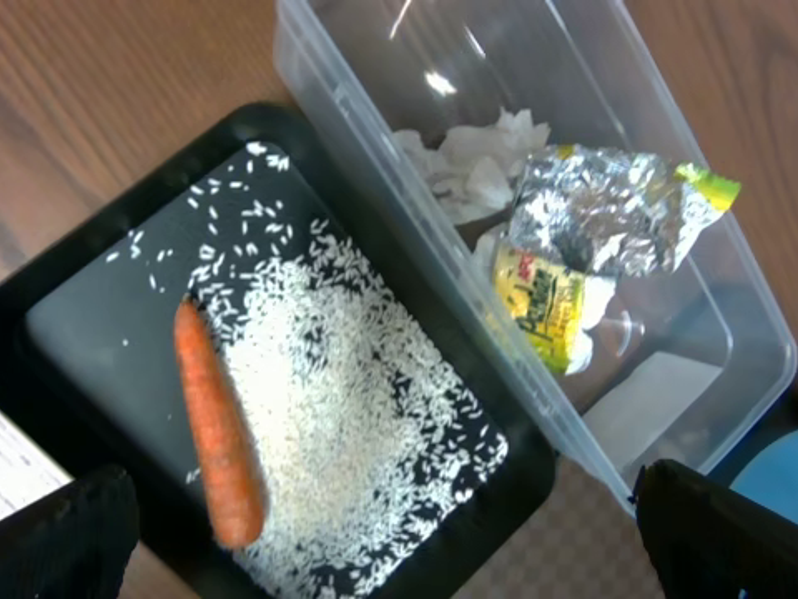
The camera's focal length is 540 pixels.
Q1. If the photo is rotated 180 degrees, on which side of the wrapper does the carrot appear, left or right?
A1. right

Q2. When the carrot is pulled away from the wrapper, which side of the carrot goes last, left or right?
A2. right

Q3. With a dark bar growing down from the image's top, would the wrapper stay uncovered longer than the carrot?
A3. no

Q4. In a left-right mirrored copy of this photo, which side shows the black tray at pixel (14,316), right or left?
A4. right

